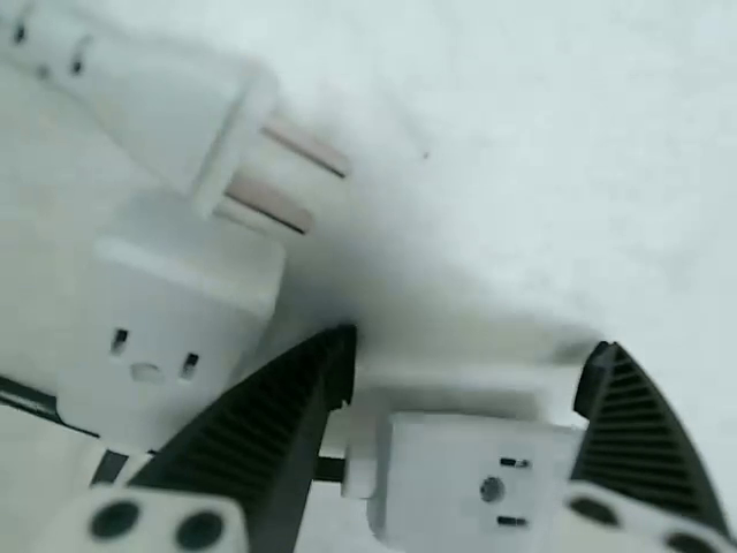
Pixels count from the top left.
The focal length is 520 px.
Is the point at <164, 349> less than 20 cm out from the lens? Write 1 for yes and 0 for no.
1

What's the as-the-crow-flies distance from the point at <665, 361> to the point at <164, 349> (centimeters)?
Estimated: 11.3 cm.

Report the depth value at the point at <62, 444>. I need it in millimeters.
Around 137 mm.

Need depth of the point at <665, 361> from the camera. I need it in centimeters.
Close to 12.6 cm.

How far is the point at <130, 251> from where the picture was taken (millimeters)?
The camera is 86 mm from the point at <130, 251>.

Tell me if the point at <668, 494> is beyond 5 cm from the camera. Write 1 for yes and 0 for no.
1

